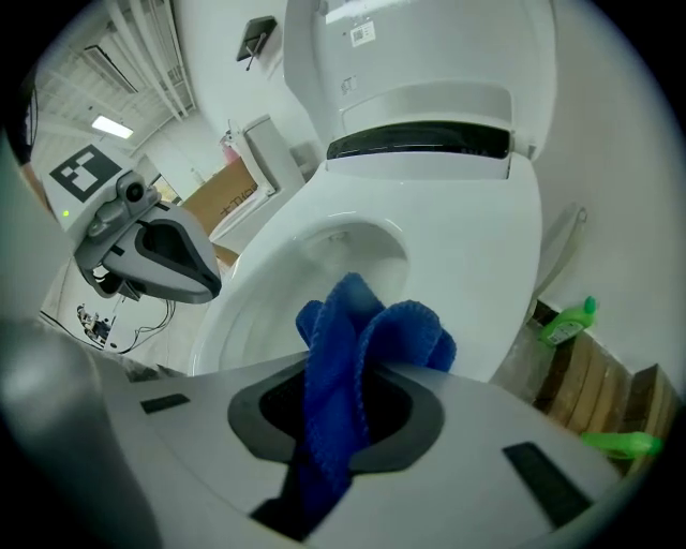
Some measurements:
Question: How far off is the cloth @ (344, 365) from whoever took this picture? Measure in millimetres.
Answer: ~82 millimetres

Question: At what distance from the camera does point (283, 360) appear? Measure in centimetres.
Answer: ~8.6 centimetres

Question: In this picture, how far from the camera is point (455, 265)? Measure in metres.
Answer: ~0.120 metres

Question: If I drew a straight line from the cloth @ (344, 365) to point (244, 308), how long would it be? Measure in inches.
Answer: ~9.4 inches

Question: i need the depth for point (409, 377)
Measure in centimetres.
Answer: ~6.5 centimetres

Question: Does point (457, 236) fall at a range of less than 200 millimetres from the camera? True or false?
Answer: True

